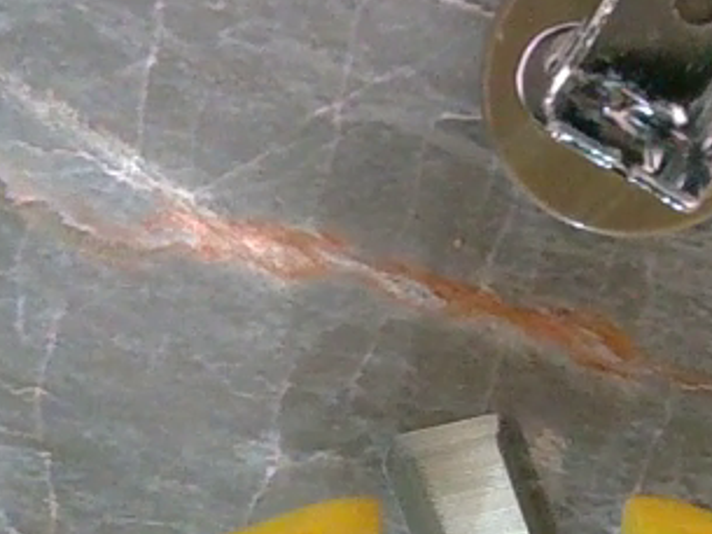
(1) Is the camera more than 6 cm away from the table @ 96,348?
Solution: yep
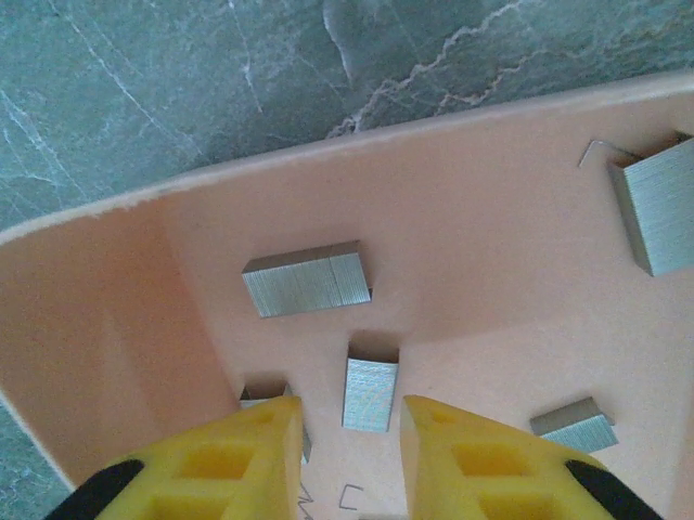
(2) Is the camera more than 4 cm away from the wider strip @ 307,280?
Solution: yep
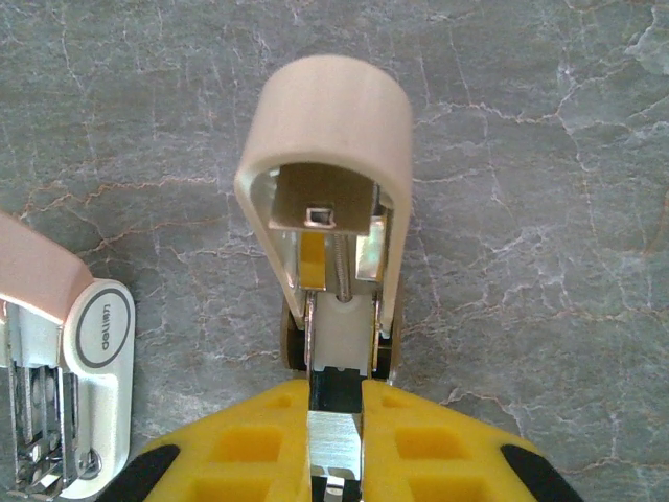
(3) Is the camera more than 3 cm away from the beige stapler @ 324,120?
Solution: yep
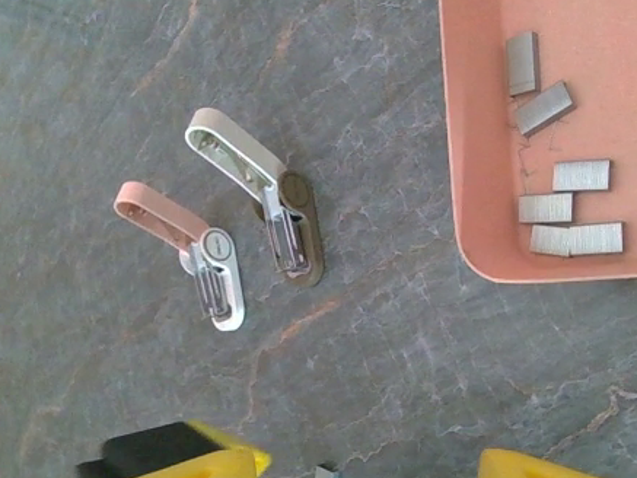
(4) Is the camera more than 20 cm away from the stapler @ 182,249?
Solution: yep
